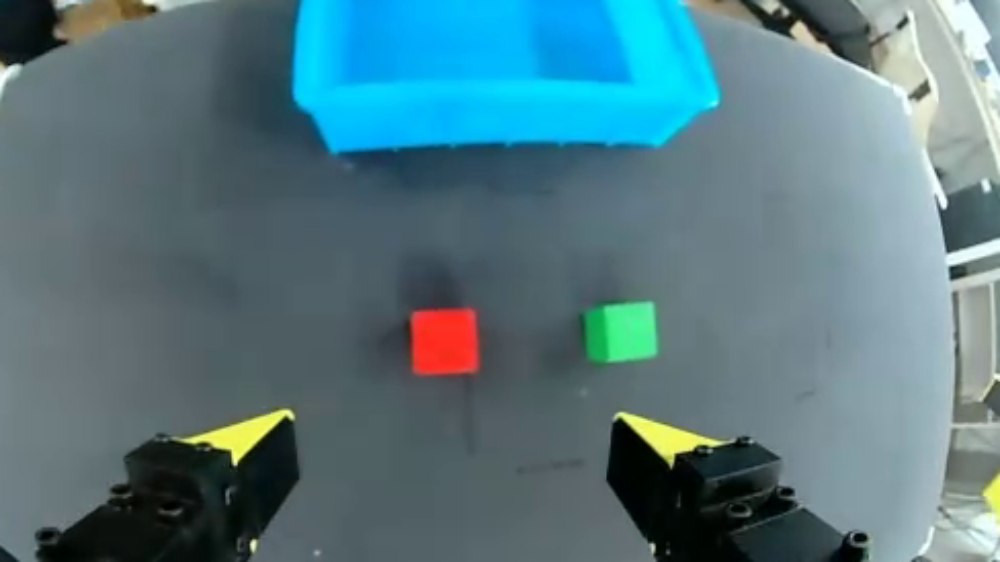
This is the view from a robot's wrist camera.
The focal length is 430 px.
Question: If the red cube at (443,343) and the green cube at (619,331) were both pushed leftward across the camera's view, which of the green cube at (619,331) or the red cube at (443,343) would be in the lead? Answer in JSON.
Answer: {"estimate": "the red cube"}

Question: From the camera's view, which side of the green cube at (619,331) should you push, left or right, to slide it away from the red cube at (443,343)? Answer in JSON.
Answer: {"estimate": "left"}

